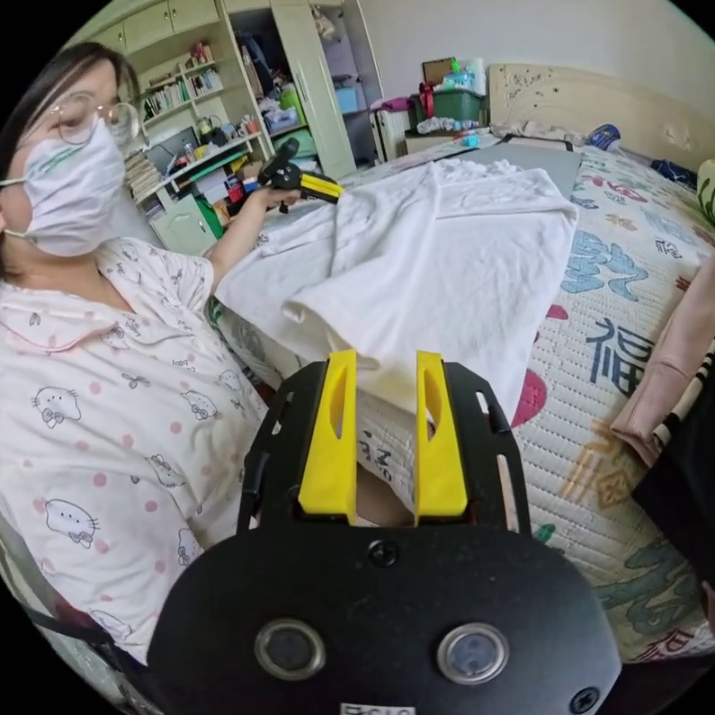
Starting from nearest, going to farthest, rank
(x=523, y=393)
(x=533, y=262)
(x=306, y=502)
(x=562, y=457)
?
(x=306, y=502), (x=562, y=457), (x=523, y=393), (x=533, y=262)

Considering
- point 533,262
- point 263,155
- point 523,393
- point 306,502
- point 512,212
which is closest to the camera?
point 306,502

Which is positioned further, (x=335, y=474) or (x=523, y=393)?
(x=523, y=393)

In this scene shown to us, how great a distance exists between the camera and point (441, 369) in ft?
0.33

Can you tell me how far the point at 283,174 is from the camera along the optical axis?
0.52 metres

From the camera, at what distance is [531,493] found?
14.6cm

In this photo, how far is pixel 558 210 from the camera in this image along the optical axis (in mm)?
306

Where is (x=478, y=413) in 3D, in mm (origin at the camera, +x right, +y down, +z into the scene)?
(41, 19, 80)

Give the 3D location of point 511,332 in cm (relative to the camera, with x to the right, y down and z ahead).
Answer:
(14.0, -2.4, 20.6)

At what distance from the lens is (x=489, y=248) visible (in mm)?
291

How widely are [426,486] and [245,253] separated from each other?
662 millimetres

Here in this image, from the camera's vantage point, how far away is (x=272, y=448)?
76mm

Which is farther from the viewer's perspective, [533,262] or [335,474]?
[533,262]

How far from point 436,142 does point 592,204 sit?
5.942 feet

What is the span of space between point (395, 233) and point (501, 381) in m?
0.28

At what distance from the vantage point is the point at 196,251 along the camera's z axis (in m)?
2.02

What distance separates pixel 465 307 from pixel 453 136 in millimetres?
2052

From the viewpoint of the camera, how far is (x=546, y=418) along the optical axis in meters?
0.17

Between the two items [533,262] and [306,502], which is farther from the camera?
[533,262]

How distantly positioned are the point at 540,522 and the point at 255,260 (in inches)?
23.33

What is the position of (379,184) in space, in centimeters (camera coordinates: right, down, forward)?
(4.9, -47.9, 61.6)

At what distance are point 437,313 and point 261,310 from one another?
0.26 meters

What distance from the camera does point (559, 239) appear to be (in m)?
0.27
